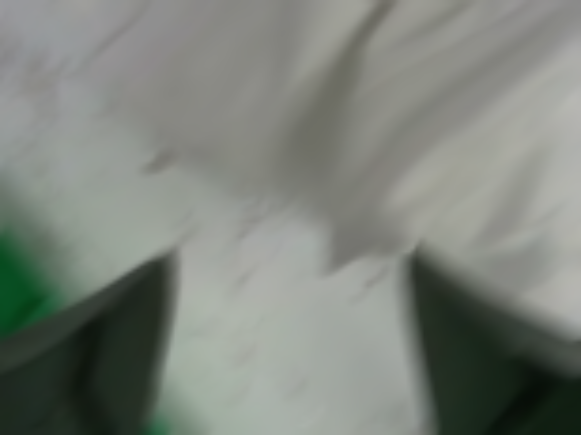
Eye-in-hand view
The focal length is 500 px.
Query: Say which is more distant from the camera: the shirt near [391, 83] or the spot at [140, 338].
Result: Measured from the camera, the farther of the shirt near [391, 83] and the spot at [140, 338] is the shirt near [391, 83].
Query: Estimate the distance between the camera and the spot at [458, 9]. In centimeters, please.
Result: The depth of the spot at [458, 9] is 17.7 cm.
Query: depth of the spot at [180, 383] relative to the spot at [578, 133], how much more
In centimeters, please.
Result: Compared with the spot at [578, 133], the spot at [180, 383] is farther from the lens by 7.5 cm.
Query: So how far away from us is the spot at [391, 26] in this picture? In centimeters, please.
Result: The camera depth at the spot at [391, 26] is 18.1 cm.
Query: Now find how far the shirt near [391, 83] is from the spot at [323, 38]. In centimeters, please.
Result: The Euclidean distance from the spot at [323, 38] to the shirt near [391, 83] measures 3.0 cm.
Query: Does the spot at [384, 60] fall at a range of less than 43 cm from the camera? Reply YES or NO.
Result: YES
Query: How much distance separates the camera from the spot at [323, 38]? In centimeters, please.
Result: The spot at [323, 38] is at a depth of 18.5 cm.
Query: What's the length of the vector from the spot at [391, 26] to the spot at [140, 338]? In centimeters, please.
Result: As the crow flies, the spot at [391, 26] to the spot at [140, 338] is 13.7 cm.
